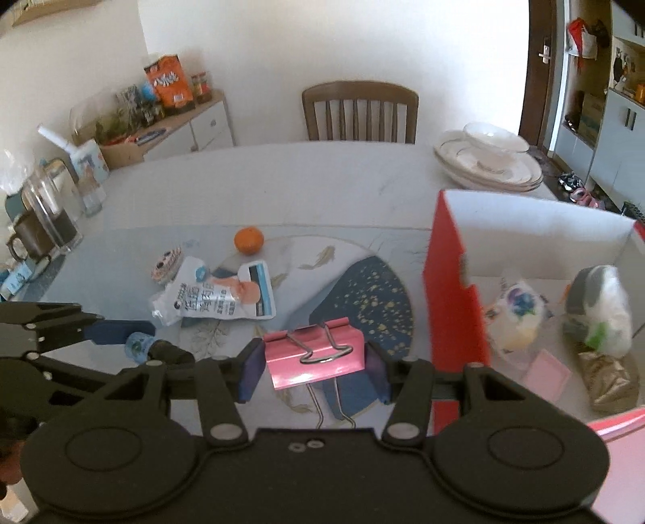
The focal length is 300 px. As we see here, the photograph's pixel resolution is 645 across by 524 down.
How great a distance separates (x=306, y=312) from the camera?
0.302 meters

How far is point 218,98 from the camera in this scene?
1073mm

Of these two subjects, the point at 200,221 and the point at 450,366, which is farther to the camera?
the point at 200,221

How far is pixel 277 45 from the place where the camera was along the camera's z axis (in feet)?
3.002

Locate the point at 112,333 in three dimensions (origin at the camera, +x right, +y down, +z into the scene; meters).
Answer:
(-0.147, 0.042, 0.178)

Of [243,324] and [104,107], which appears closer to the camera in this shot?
[243,324]

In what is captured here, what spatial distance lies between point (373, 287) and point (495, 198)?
156mm

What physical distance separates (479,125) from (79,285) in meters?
0.713

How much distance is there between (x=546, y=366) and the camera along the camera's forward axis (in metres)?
0.209

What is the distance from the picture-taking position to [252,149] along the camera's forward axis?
2.017 feet

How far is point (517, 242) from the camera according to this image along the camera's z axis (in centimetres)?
26.1

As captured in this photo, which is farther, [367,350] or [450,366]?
[450,366]

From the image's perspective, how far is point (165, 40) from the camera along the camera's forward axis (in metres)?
0.893

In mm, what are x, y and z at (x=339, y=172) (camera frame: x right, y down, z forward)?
(40, -176, 494)

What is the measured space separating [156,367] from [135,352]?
12.3 cm

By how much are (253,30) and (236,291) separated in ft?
3.744

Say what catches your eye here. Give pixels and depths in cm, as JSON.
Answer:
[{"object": "bowl", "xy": [496, 138], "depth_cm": 39.5}, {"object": "red box", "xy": [452, 298], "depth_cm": 20.4}, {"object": "blue mat", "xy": [371, 298], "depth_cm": 30.4}, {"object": "white snack pouch", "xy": [210, 298], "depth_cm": 29.6}, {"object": "wooden chair", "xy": [360, 90], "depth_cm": 97.1}, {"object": "pink binder clip", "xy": [317, 356], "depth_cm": 13.3}]

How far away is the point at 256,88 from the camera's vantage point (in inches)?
42.00
